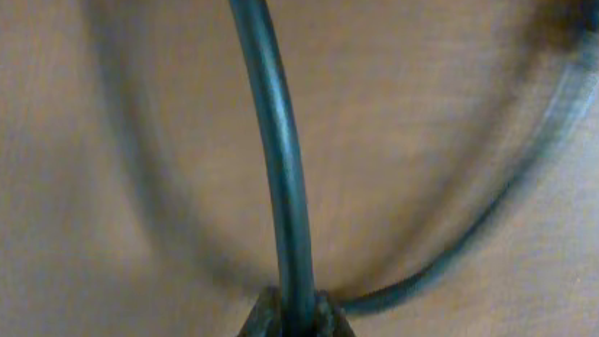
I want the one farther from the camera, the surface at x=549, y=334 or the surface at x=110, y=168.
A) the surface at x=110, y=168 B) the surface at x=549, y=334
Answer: A)
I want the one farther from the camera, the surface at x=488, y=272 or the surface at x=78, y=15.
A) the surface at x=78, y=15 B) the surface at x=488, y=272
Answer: A)
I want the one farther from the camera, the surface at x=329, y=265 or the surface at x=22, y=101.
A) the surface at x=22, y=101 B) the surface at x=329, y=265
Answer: A)
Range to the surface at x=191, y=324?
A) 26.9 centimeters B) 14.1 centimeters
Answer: B)
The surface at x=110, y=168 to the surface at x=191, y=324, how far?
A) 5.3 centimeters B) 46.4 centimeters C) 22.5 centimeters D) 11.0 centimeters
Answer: A)
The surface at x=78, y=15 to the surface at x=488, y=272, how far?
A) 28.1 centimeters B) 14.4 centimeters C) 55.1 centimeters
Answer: B)
